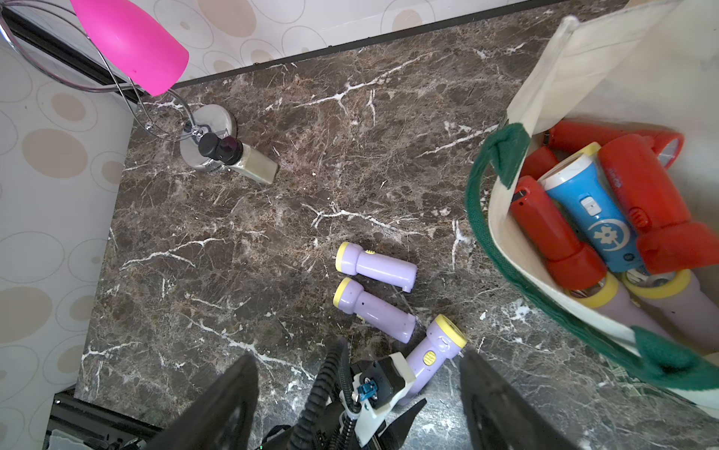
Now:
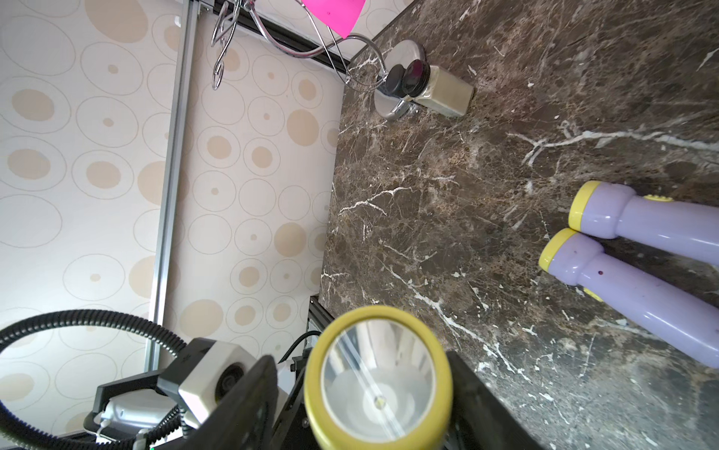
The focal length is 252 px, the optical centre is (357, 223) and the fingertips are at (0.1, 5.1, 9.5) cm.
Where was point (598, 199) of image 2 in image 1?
[348, 252]
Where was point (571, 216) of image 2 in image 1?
[336, 262]
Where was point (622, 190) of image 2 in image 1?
[356, 247]
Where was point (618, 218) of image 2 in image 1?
[356, 263]
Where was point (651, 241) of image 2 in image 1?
[369, 275]
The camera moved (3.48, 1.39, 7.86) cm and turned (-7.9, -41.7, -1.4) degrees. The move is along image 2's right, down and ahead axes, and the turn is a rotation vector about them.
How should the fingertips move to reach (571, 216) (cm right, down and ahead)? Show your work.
Same point in image 1: (336, 262)
Lens distortion: small
With the camera's turn undone = (336, 262) rotated by (7.9, 41.7, 1.4) degrees = (545, 232)
Parallax in x = 545 - 571 = -26 px
Pixels from centre = 545 - 357 = 188 px
Depth = (focal length * move right - pixels from centre * move ahead) / parallax = (252 * 3.48 - 188 * 7.86) / (-26) = (876.96 - 1477.68) / (-26) = -600.72 / (-26) = 23.1 cm
Right of the camera = (x - centre x) * depth / focal length = (571 - 357) * 23.1 / 252 = 19.6 cm
Down from the camera = (y - centre y) * depth / focal length = (216 - 223) * 23.1 / 252 = -0.6 cm
Offset = (right, down, depth) - fingertips = (19.6, -0.6, 23.1) - (0.1, 5.1, 9.5) = (19.5, -5.7, 13.6) cm
Between the fingers? no
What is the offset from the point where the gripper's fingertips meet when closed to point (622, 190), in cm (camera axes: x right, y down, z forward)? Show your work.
Same point in image 1: (356, 247)
Lens distortion: small
With the camera's turn undone = (356, 247) rotated by (7.9, 41.7, 1.4) degrees = (579, 215)
Parallax in x = 579 - 622 = -43 px
Pixels from centre = 579 - 357 = 222 px
Depth = (focal length * move right - pixels from centre * move ahead) / parallax = (252 * 3.48 - 222 * 7.86) / (-43) = (876.96 - 1744.92) / (-43) = -867.96 / (-43) = 20.2 cm
Right of the camera = (x - centre x) * depth / focal length = (622 - 357) * 20.2 / 252 = 21.2 cm
Down from the camera = (y - centre y) * depth / focal length = (190 - 223) * 20.2 / 252 = -2.6 cm
Offset = (right, down, depth) - fingertips = (21.2, -2.6, 20.2) - (0.1, 5.1, 9.5) = (21.1, -7.7, 10.7) cm
Between the fingers? no
